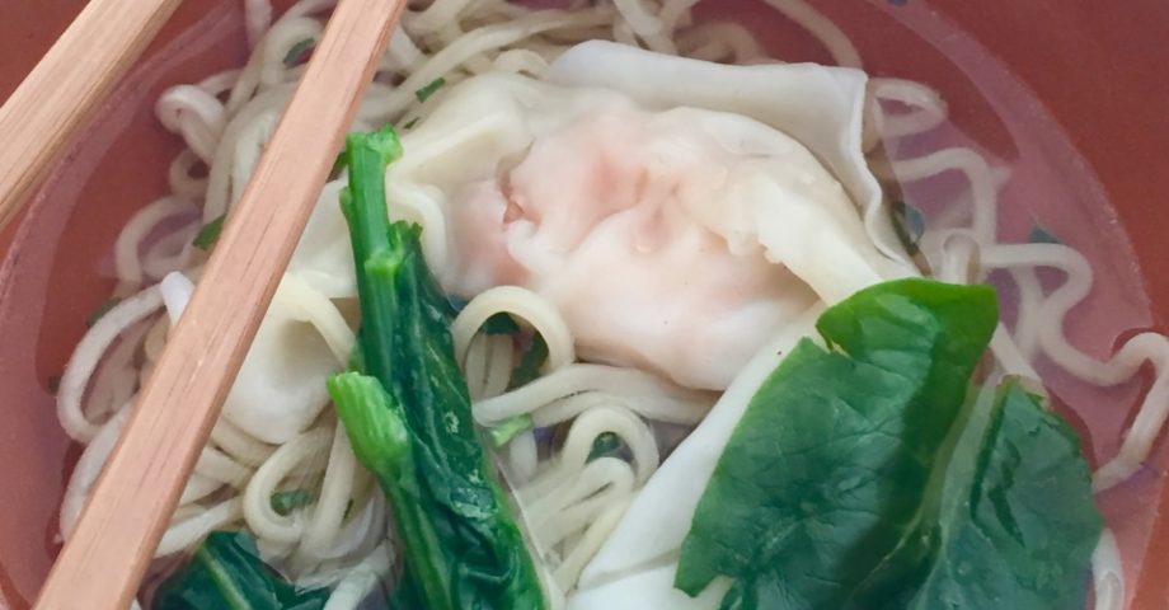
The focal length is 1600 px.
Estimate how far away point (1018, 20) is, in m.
0.20
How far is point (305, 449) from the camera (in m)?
0.18
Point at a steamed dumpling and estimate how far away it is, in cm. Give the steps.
Position in the image: (634, 220)
Endpoints: (402, 159), (897, 273)
Size in the image = √((897 − 402)² + (273 − 159)²) = 508 px
Physical size ≈ 5.8 cm
Distance from the camera = focal length × physical size / size in the image = 1600 × 5.8 / 508 = 18.3 cm
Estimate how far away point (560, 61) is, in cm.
19.8
